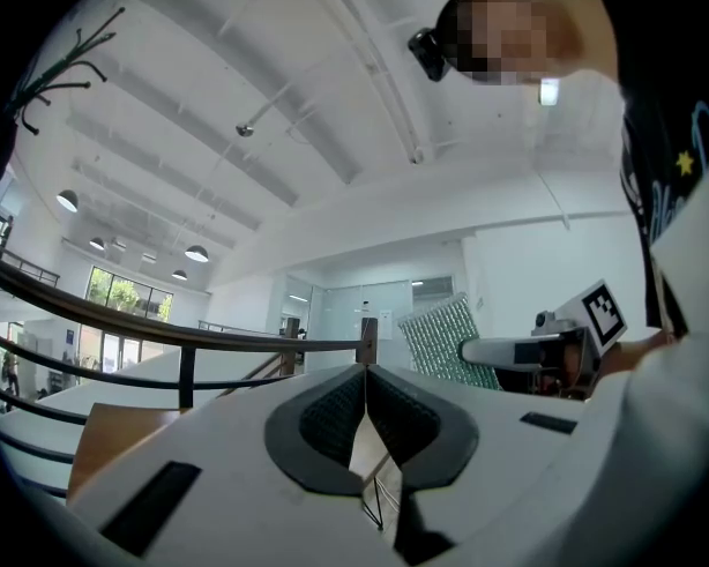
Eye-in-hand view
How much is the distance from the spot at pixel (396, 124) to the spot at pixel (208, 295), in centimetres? They're about 707.6 centimetres apart.
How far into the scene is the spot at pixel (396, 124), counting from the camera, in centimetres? It's about 178.6 centimetres away.
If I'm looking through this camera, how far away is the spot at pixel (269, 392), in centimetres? 6.7 centimetres, roughly.
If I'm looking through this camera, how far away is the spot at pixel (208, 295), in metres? Somewhere near 5.178 metres.
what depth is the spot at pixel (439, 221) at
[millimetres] I'd estimate 1945 millimetres.
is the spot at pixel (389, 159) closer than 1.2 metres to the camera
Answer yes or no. No.
